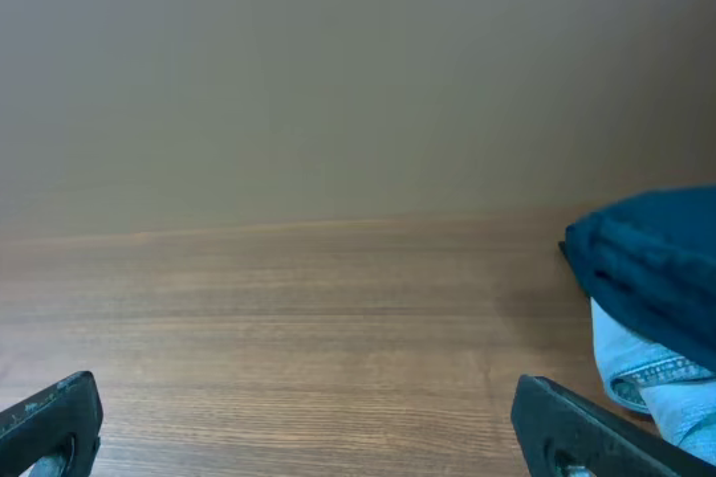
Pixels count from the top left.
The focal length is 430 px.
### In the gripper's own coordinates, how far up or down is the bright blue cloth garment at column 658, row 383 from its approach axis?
4.6 inches down.

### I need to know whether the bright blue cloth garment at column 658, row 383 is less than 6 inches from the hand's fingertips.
No.

